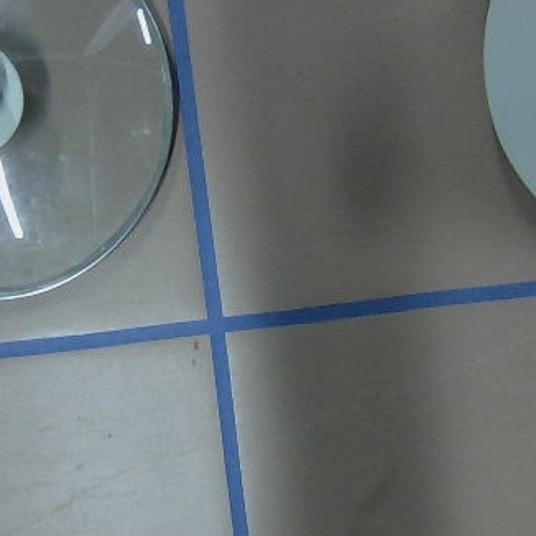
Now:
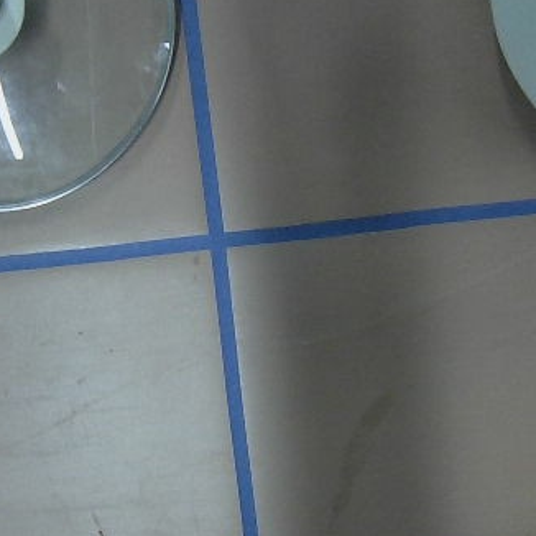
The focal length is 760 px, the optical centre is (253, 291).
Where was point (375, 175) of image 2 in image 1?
[374, 259]
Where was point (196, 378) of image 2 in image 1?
[196, 464]
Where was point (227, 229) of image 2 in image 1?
[226, 314]
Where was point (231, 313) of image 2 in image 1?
[230, 397]
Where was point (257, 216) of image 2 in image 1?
[256, 300]
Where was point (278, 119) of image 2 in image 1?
[276, 205]
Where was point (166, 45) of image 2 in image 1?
[165, 130]
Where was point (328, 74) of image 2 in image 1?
[325, 161]
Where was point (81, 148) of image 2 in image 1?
[80, 236]
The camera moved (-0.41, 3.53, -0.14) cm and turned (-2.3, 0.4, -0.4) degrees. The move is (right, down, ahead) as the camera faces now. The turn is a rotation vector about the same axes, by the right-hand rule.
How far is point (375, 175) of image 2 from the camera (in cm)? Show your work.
Same point in image 1: (374, 259)
Lens distortion: small
Without the rotation = (374, 259) rotated by (2.3, -0.4, 0.4) degrees = (369, 229)
Parallax in y = 229 - 175 = 54 px
Pixels from centre = 229 - 291 = -62 px
Depth = (focal length * move down - pixels from centre * move ahead) / parallax = (760 * 3.53 - (-62) * (-0.14)) / 54 = (2682.8 - 8.68) / 54 = 2674.12 / 54 = 49.5 cm
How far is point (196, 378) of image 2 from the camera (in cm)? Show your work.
Same point in image 1: (196, 464)
Lens distortion: small
Without the rotation = (196, 464) rotated by (2.3, -0.4, 0.4) degrees = (190, 432)
Parallax in y = 432 - 378 = 54 px
Pixels from centre = 432 - 291 = 141 px
Depth = (focal length * move down - pixels from centre * move ahead) / parallax = (760 * 3.53 - 141 * (-0.14)) / 54 = (2682.8 - (-19.74)) / 54 = 2702.54 / 54 = 50.0 cm
